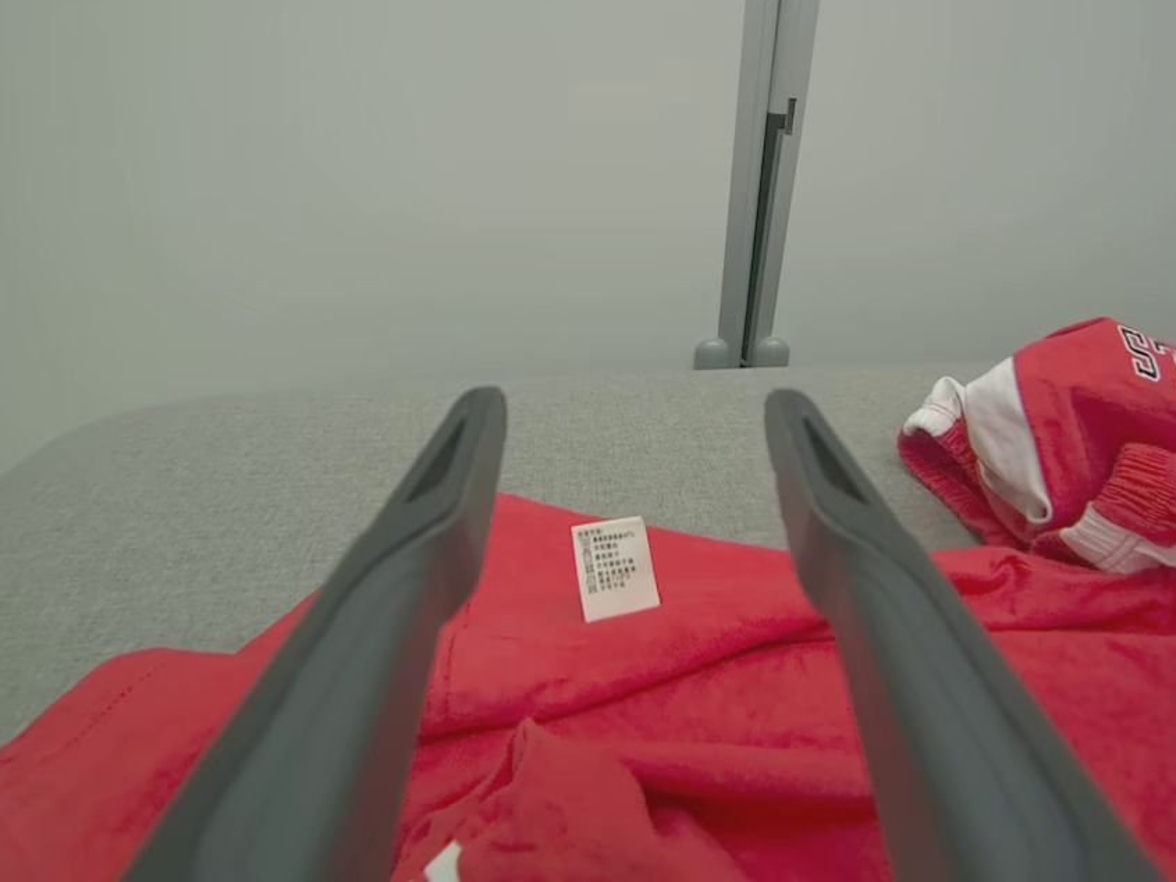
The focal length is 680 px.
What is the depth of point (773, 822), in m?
0.172
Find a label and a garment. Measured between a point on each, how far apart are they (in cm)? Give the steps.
Label: pixel (615, 569), depth ≈ 23.1 cm
Garment: pixel (1089, 700), depth ≈ 19.0 cm
Offset across the image ≈ 14.0 cm
Depth offset = 23.1 - 19.0 = 4.1 cm
Total distance = √(offset across the image² + depth offset²) = √(14.0² + 4.1²) = 14.6 cm
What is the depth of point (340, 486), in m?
0.337
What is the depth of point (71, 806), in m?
0.178
